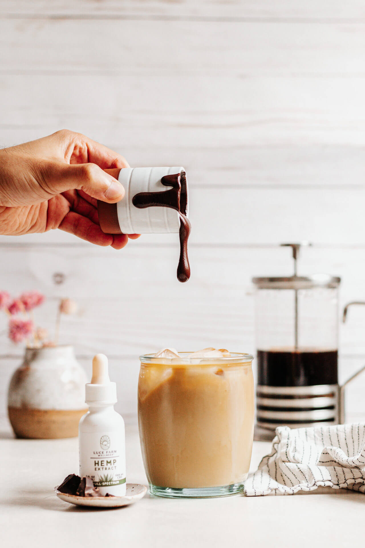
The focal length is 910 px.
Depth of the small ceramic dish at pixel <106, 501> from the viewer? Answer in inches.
25.2
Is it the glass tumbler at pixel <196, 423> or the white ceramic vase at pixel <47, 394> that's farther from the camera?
white ceramic vase
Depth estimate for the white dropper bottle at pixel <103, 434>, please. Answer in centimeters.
64.5
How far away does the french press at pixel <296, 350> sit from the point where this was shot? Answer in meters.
0.974
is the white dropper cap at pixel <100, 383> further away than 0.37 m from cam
Yes.
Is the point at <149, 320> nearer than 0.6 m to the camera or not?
No.
